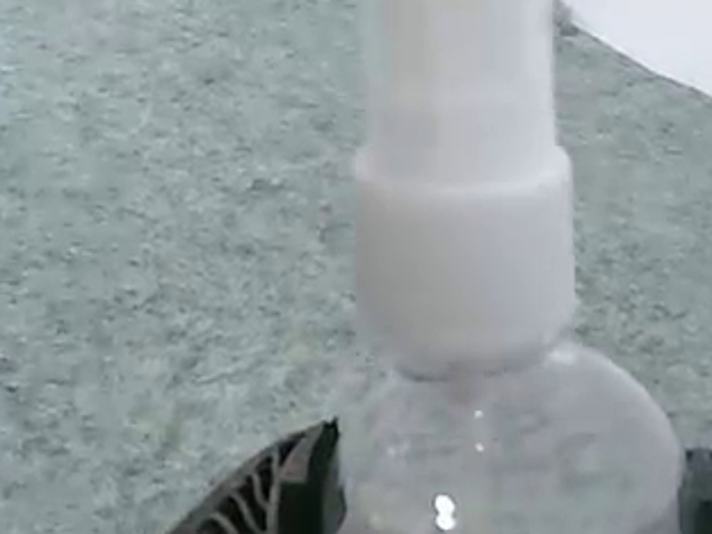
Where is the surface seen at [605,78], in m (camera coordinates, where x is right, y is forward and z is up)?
(0.115, 0.464, 0.087)

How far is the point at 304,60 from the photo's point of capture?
1.490 feet

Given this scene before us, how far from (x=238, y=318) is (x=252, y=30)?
198 millimetres

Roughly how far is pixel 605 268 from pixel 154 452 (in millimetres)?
166

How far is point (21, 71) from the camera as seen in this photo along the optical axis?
41.6cm

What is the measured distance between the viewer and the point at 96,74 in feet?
1.386

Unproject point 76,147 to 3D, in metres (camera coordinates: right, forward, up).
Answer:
(-0.096, 0.381, 0.042)

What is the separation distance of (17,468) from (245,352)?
66 mm

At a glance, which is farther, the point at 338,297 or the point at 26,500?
the point at 338,297

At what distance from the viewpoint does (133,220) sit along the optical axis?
0.350m

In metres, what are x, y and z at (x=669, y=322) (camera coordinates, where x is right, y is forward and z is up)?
(0.105, 0.336, -0.019)

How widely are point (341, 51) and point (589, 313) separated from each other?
0.193 m

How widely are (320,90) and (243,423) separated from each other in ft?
0.627

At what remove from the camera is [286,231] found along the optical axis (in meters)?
0.352

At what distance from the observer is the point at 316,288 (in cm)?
32.7

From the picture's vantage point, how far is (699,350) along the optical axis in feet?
1.069

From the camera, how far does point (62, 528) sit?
255mm

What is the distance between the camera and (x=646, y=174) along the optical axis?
404 mm

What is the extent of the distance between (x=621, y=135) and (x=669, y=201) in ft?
0.153
